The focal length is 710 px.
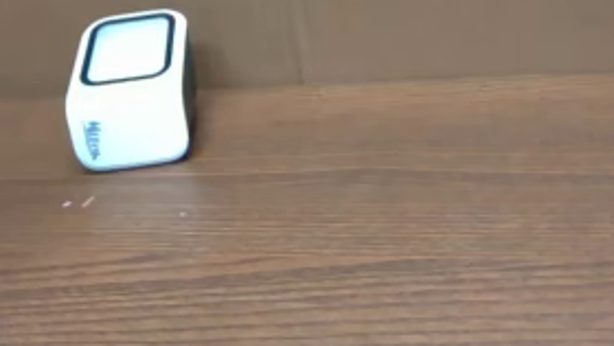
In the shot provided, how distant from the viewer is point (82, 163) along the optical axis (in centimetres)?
57.5

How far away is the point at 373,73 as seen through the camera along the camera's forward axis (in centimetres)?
63.4

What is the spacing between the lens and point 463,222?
0.43 metres

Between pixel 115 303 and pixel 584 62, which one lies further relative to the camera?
pixel 584 62

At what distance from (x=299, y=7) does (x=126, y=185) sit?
217 millimetres

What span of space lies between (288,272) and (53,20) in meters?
0.41

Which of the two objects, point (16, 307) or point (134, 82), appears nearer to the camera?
point (16, 307)

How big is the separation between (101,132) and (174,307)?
188mm

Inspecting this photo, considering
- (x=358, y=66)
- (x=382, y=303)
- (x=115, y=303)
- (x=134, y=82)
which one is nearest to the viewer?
(x=382, y=303)

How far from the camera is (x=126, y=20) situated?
594mm

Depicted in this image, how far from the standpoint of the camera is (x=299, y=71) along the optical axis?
25.60 inches

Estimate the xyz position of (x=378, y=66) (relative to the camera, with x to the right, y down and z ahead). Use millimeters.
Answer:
(64, -96, 629)

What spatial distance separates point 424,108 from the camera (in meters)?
0.58

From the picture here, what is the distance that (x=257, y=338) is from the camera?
0.38 metres

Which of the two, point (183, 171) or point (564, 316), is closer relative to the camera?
point (564, 316)

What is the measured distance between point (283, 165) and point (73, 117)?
163 millimetres

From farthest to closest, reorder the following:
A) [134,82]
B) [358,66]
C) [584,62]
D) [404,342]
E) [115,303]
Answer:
[358,66] > [584,62] > [134,82] > [115,303] > [404,342]

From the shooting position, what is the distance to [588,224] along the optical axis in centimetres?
41.5

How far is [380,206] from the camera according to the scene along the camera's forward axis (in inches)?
18.19

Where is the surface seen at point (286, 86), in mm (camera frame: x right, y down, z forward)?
(-19, -81, 656)

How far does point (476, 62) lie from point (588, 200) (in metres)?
0.21

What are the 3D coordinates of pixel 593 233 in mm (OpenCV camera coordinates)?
(164, 34, 407)

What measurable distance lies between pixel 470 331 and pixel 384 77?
32.1 cm
